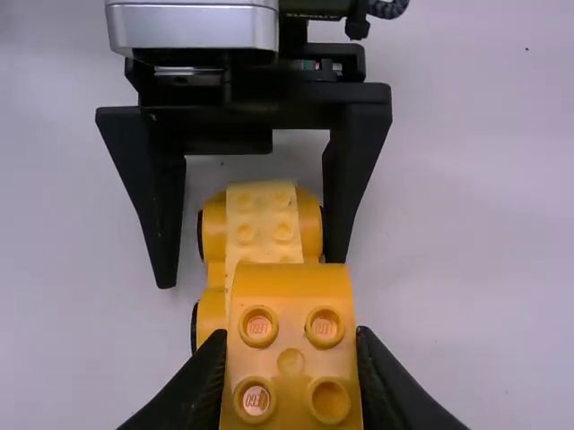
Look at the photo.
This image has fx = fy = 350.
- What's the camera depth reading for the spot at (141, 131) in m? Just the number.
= 0.136
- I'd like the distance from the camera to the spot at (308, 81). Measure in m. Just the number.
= 0.139
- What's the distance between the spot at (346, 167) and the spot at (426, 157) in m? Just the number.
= 0.107
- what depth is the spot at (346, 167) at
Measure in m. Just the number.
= 0.146
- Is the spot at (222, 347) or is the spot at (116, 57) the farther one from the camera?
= spot at (116, 57)
